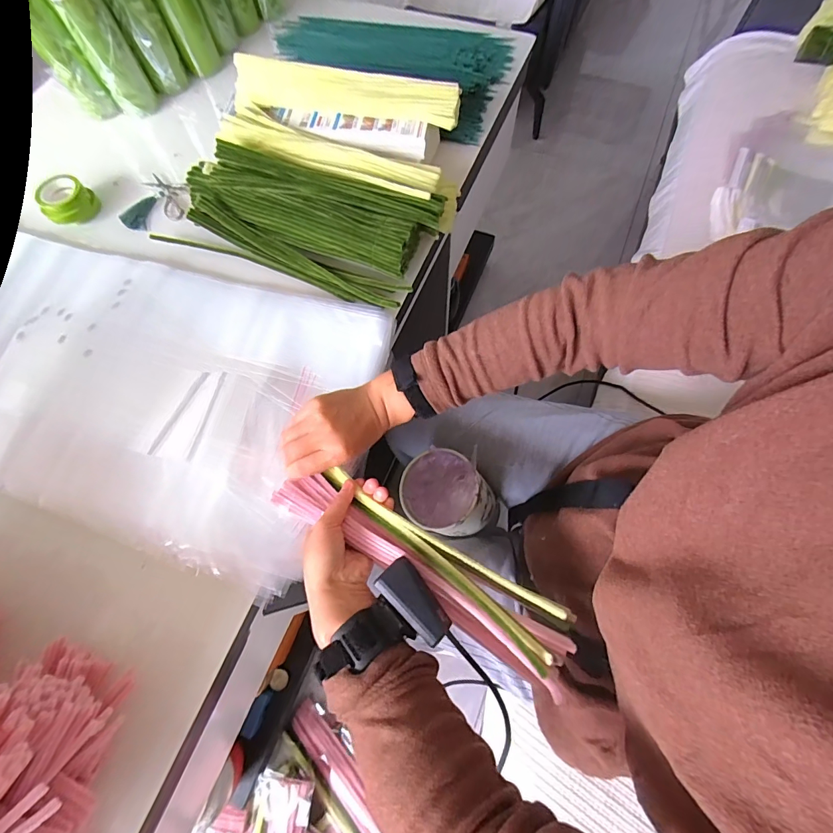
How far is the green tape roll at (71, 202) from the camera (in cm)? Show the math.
Opposite edges: (34, 200), (100, 200)
Real size ≈ 9.3 cm
Apparent size = 100 - 34 = 66 px
Focal length ≈ 400 px
Distance from the camera = focal length * real size / apparent size = 400 * 9.3 / 66 = 56.4 cm
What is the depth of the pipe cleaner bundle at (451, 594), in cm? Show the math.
Opposite edges: (275, 492), (561, 692)
Real size ≈ 32.1 cm
Apparent size = sqrt((561 - 275)^2 + (692 - 492)^2) = 349 px
Distance from the camera = focal length * real size / apparent size = 400 * 32.1 / 349 = 36.8 cm
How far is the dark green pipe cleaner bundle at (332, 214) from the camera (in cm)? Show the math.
Opposite edges: (191, 170), (438, 232)
Real size ≈ 32.2 cm
Apparent size = sqrt((438 - 191)^2 + (232 - 170)^2) = 255 px
Distance from the camera = focal length * real size / apparent size = 400 * 32.2 / 255 = 50.5 cm
